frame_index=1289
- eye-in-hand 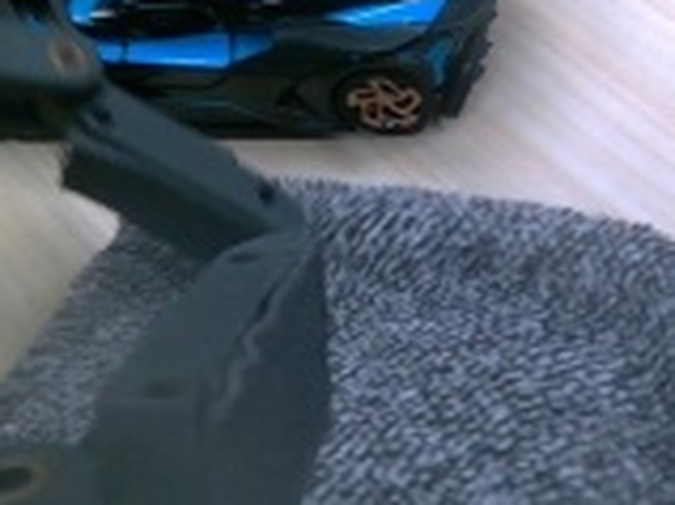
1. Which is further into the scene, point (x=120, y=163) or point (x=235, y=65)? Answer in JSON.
{"value": "point (x=235, y=65)"}
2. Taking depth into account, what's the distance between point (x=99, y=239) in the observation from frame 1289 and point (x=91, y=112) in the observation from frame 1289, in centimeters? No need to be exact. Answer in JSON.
{"value_cm": 7}
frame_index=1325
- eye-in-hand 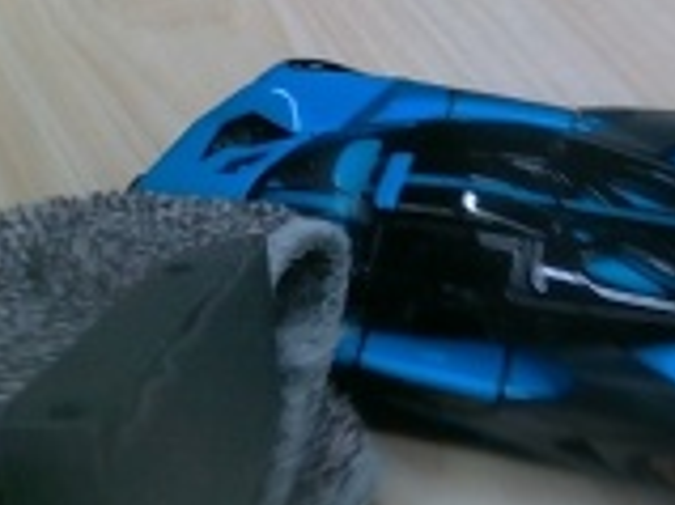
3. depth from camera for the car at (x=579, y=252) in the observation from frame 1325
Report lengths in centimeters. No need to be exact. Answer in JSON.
{"value_cm": 15}
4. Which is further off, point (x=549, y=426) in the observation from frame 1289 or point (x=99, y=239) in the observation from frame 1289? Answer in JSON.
{"value": "point (x=99, y=239) in the observation from frame 1289"}
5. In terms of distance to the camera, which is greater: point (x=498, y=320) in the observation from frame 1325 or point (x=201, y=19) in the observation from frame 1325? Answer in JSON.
{"value": "point (x=201, y=19) in the observation from frame 1325"}
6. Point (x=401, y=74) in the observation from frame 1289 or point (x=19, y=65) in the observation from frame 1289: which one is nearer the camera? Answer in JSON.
{"value": "point (x=19, y=65) in the observation from frame 1289"}
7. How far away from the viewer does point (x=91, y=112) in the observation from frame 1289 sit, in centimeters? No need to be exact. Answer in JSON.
{"value_cm": 15}
